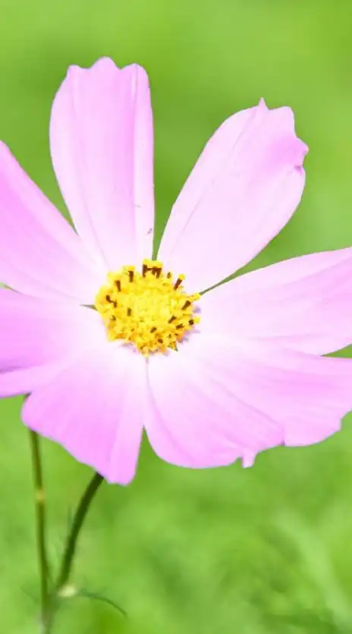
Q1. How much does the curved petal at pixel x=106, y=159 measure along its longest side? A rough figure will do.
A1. approximately 1 in

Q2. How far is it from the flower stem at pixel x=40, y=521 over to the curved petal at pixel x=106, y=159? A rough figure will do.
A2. approximately 2 in

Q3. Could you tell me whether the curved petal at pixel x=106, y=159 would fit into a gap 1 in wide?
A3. yes

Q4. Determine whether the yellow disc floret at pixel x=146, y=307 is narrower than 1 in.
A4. yes

